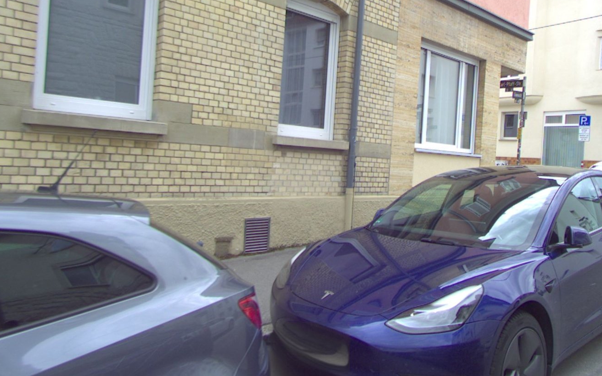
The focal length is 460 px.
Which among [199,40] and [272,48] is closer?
[199,40]

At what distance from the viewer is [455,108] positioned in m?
9.31

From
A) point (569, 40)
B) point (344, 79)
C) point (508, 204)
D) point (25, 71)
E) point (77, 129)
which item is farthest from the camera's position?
point (569, 40)

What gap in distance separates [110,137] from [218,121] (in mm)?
1286

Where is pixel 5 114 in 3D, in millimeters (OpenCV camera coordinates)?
(-2722, -662, 4288)

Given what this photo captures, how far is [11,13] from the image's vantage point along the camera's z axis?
4235 millimetres

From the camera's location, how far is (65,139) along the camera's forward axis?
4638 mm

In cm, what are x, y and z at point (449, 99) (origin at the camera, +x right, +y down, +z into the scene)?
(308, -175, 922)

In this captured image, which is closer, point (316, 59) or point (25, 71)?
point (25, 71)

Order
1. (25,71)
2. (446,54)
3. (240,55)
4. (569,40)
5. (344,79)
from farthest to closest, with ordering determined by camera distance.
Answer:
(569,40), (446,54), (344,79), (240,55), (25,71)

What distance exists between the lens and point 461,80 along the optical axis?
9150 mm

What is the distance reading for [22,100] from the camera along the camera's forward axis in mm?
4364

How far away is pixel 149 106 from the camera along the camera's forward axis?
5.34 metres

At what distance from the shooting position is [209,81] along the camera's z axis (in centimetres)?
552

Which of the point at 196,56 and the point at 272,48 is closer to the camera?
the point at 196,56

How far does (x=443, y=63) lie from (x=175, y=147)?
5933 mm

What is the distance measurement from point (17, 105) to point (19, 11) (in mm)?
850

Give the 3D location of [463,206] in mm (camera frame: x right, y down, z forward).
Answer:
(1738, 187, 4843)

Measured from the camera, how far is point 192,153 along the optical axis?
5481 mm

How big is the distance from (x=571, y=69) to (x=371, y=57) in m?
17.8

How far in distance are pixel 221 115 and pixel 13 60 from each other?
2.19 meters

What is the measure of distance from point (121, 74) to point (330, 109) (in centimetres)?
314

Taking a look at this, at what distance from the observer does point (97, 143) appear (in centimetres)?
482
